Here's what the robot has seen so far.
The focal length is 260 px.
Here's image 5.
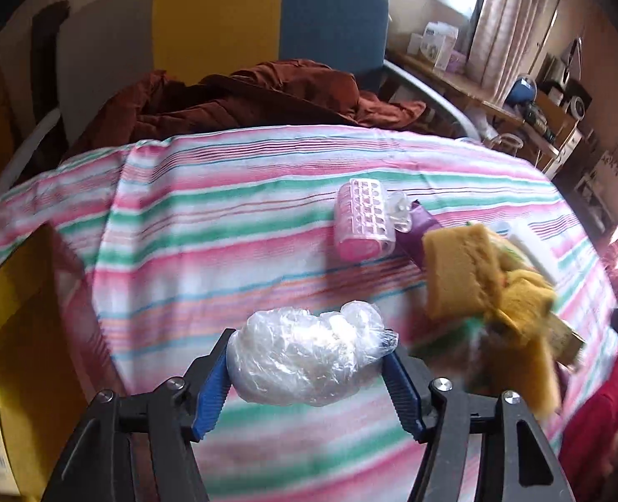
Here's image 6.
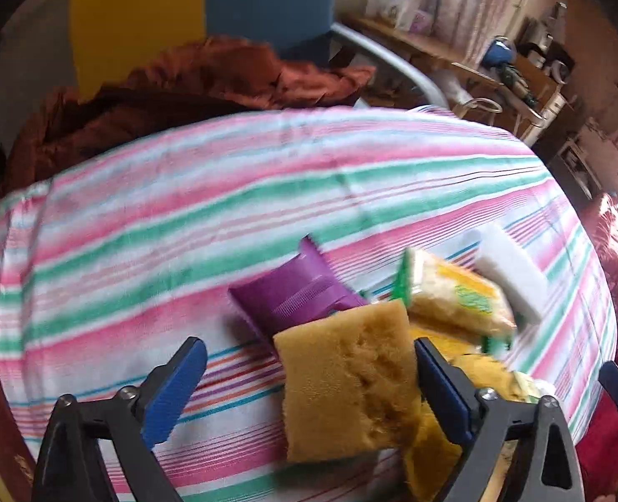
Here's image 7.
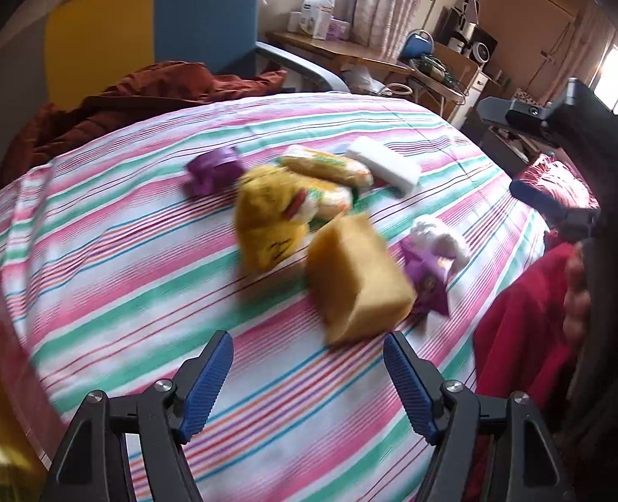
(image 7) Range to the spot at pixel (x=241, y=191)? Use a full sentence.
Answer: Along the camera's viewing axis, the spot at pixel (x=241, y=191) is 17.0 cm out.
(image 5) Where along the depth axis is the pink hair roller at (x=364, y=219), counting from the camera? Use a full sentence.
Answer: The depth of the pink hair roller at (x=364, y=219) is 19.0 cm.
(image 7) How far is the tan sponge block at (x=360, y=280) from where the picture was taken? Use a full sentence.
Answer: Along the camera's viewing axis, the tan sponge block at (x=360, y=280) is 15.2 cm out.
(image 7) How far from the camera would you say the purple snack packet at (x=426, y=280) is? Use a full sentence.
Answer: The distance from the camera to the purple snack packet at (x=426, y=280) is 19.3 cm.
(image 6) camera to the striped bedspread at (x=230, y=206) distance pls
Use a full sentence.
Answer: Judging by eye, the striped bedspread at (x=230, y=206) is 18.0 cm from the camera.
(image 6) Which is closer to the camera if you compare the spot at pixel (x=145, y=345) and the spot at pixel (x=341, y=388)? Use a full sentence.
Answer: From the camera's viewpoint, the closer of the spot at pixel (x=145, y=345) and the spot at pixel (x=341, y=388) is the spot at pixel (x=341, y=388).
